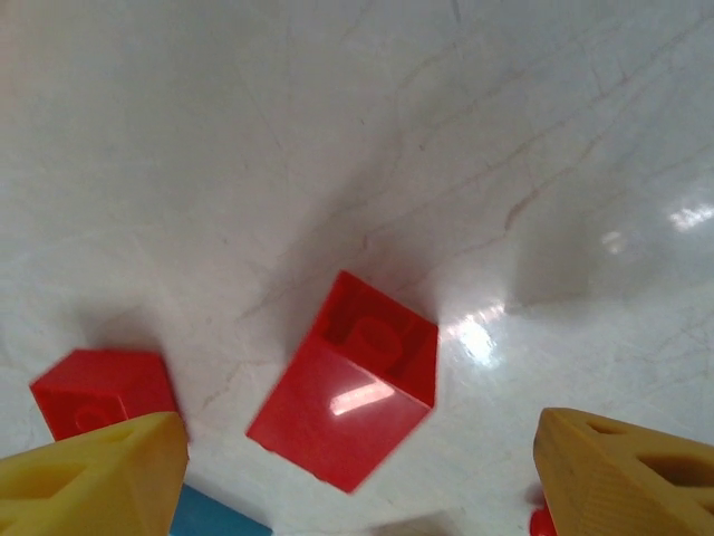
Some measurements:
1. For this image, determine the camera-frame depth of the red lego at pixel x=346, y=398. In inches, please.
about 3.9 inches
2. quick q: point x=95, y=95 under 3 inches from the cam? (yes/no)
no
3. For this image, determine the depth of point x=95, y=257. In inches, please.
about 5.3 inches
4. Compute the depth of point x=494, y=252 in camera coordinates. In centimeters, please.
about 10.8 centimeters
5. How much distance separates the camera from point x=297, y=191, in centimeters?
about 11.1 centimeters
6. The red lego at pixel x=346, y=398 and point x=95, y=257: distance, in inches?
about 3.6 inches
